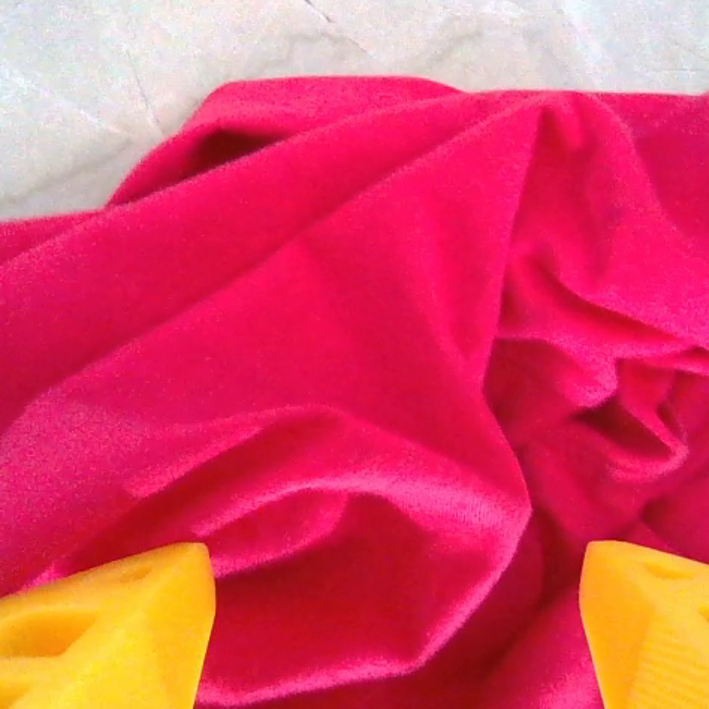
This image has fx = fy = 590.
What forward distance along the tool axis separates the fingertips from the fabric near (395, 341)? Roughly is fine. That'd be 4cm.
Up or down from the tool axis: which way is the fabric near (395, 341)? Move the gripper up.
